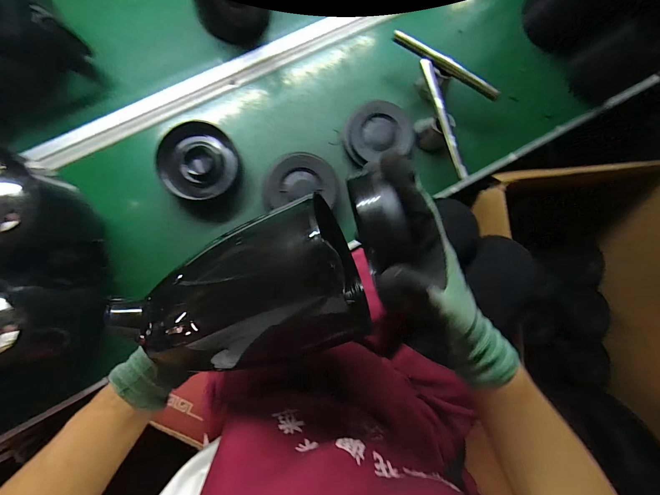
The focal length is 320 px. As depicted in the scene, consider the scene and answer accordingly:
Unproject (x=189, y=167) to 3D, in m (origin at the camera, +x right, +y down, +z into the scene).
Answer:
(-0.219, -0.124, 0.497)

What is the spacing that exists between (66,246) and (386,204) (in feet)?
1.356

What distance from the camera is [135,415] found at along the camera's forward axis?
0.303 m

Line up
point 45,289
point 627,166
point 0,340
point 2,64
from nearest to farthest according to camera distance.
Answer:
point 0,340 → point 45,289 → point 2,64 → point 627,166

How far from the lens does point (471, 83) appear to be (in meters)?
0.531

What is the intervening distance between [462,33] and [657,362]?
83.2cm

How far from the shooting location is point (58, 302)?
418 millimetres

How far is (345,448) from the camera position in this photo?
0.873ft

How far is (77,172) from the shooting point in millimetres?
477

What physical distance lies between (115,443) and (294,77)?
1.845 ft

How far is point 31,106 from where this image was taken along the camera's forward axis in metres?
0.486

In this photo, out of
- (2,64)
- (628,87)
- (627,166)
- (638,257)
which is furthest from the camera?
(638,257)

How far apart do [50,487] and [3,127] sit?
1.640ft

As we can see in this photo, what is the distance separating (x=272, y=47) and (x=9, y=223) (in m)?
0.458

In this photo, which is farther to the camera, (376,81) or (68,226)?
(376,81)

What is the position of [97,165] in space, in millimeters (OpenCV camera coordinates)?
(-358, -126, 490)

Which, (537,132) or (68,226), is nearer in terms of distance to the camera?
(68,226)

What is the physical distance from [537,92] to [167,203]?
2.329 ft

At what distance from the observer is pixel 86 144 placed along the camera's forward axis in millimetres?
489

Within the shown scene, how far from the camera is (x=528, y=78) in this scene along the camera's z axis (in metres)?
0.610

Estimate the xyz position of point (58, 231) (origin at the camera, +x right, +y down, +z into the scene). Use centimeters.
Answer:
(-32.6, -1.9, 38.3)

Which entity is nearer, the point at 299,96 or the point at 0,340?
the point at 0,340

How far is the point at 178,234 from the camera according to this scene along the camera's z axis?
0.524 metres
